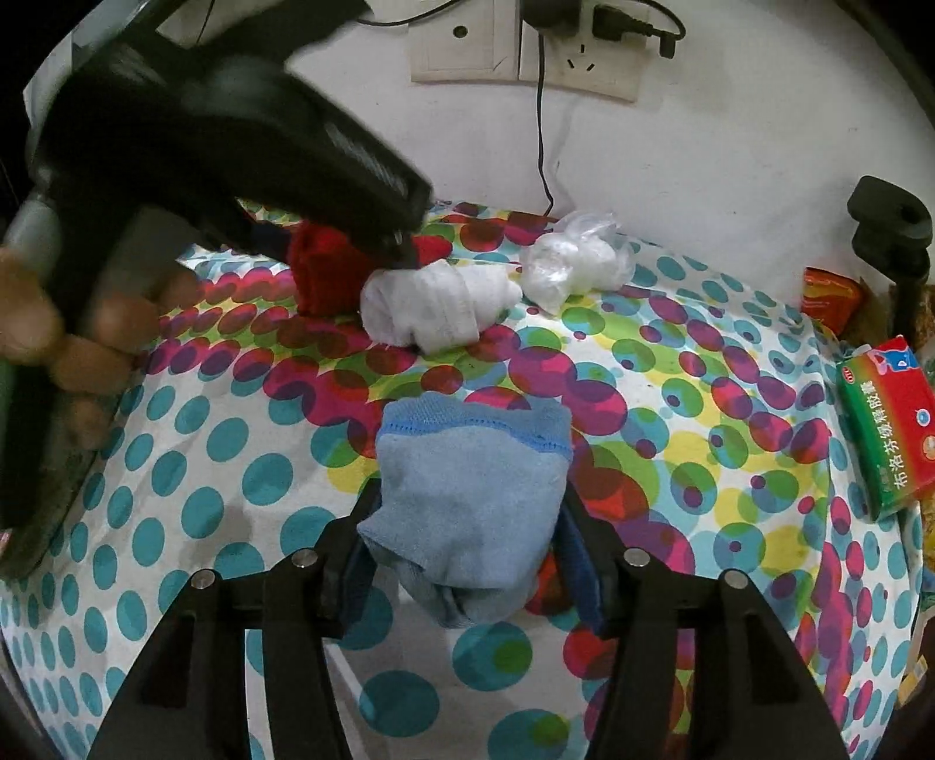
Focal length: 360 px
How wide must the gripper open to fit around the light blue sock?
Approx. 4.8 cm
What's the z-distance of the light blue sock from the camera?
Approx. 8.5 cm
